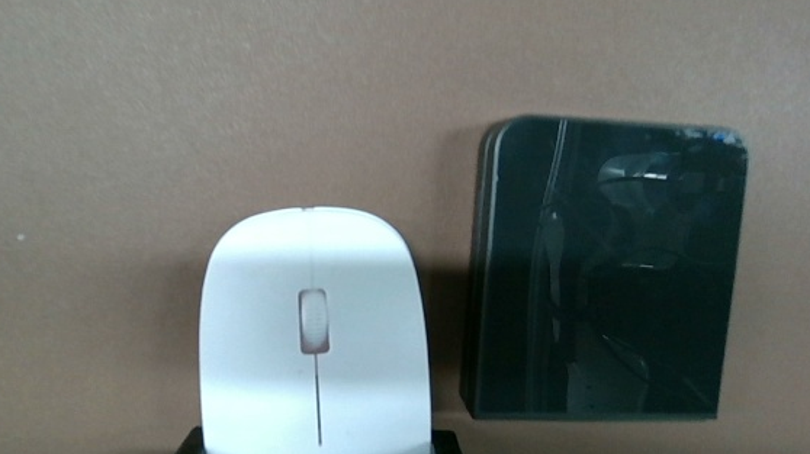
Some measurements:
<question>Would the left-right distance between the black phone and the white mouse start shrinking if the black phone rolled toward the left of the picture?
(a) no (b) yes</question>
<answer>b</answer>
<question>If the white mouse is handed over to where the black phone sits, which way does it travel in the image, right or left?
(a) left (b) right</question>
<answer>b</answer>
